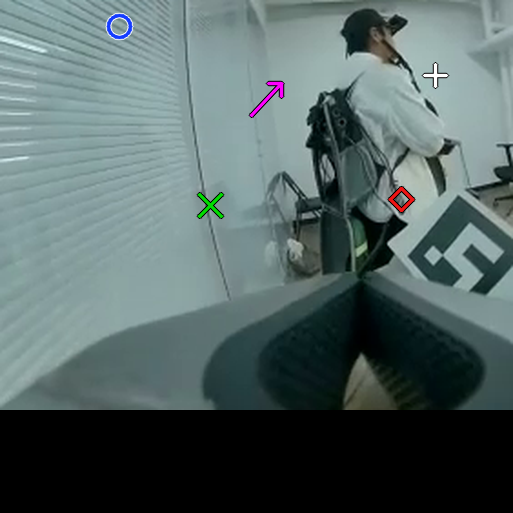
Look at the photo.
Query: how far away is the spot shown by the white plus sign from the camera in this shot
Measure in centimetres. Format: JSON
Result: {"answer_cm": 264.1}
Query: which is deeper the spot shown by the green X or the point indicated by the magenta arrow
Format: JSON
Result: {"answer": "point indicated by the magenta arrow"}
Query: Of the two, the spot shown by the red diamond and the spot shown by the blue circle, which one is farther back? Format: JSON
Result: {"answer": "spot shown by the red diamond"}
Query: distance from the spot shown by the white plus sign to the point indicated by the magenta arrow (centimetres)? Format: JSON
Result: {"answer_cm": 198.6}
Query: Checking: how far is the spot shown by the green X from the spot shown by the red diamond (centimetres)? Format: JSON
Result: {"answer_cm": 67.3}
